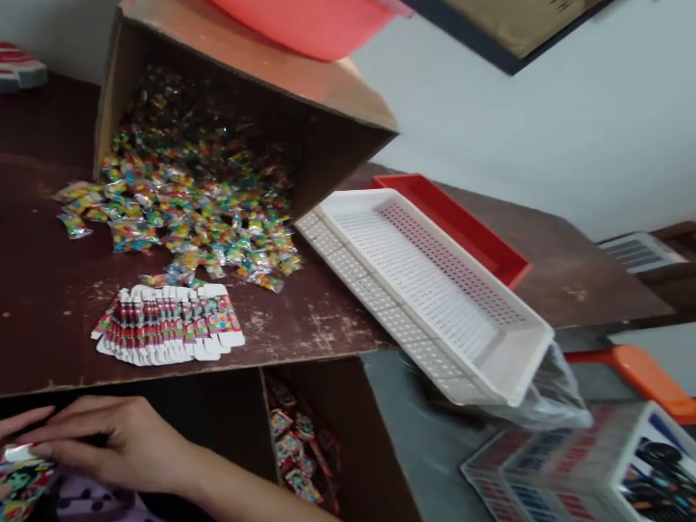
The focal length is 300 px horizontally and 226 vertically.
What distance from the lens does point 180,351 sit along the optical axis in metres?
0.341

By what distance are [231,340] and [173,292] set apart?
13.1 cm

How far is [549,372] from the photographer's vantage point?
1710mm

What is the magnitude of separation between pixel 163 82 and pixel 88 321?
0.646 metres

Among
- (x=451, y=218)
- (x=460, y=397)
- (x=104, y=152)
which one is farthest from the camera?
(x=451, y=218)

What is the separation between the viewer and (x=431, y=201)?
4.343 ft

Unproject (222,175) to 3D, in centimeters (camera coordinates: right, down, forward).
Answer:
(-26.4, -25.5, 61.6)

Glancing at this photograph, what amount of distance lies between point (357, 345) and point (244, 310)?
23.7cm

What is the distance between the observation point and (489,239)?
1350mm

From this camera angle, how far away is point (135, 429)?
0.191 meters

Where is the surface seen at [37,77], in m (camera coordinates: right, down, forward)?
(-0.590, -0.497, 0.426)

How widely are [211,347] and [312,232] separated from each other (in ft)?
1.345

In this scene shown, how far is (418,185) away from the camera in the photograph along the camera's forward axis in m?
1.297

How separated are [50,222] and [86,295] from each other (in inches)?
6.61

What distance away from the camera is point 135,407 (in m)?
0.202

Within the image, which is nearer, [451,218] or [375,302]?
[375,302]

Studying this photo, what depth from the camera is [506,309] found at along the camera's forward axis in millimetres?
976

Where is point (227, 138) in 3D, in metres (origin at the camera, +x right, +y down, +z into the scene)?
(-0.266, -0.380, 0.651)

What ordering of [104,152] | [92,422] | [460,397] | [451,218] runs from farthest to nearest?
[451,218] → [460,397] → [104,152] → [92,422]

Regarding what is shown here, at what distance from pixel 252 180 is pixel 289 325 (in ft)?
1.352

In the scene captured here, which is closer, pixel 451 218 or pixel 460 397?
pixel 460 397

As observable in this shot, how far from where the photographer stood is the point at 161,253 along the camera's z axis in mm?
421
